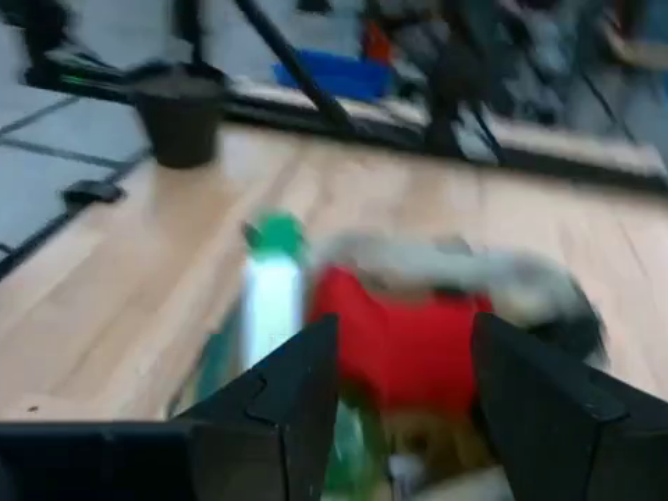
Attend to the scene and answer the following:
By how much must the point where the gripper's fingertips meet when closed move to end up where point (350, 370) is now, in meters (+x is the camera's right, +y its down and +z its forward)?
(-0.009, 0.038, 0.107)

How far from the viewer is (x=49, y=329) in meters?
0.358

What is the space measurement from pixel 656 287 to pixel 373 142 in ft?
1.289

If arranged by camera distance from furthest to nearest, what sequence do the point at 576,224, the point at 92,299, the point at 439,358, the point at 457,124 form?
the point at 457,124 → the point at 576,224 → the point at 92,299 → the point at 439,358

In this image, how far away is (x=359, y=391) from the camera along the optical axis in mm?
216

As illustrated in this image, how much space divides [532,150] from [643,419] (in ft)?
2.243

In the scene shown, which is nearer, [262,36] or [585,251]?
[585,251]

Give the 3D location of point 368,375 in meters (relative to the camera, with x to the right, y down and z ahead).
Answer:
(0.016, 0.059, 0.213)

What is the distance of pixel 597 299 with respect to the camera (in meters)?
0.436

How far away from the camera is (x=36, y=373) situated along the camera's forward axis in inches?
12.89

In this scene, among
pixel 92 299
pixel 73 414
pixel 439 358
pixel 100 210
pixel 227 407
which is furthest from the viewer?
pixel 100 210

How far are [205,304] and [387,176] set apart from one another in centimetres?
30.7

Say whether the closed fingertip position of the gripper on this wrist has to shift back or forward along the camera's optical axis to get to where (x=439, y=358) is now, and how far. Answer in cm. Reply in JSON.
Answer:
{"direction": "forward", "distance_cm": 11.3}

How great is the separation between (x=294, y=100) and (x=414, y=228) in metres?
0.330

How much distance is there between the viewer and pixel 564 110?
77.59 inches

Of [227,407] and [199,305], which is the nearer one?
[227,407]

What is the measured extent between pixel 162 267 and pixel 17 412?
157 millimetres

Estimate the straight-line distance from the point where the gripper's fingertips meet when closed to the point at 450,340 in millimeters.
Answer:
126

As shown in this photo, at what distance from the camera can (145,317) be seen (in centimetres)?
37.4

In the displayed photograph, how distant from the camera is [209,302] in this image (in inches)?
15.51

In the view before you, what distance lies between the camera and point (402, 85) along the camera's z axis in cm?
220.4

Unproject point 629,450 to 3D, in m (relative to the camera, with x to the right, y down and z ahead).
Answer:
(0.035, 0.023, 0.050)

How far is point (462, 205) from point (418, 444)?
14.82 inches

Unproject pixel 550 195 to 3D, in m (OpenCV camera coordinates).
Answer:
(0.293, -0.075, 0.594)

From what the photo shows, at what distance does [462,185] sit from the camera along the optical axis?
592 millimetres

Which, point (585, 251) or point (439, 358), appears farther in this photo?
point (585, 251)

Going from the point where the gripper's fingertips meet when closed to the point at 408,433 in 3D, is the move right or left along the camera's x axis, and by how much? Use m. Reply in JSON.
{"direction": "right", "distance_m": 0.022}
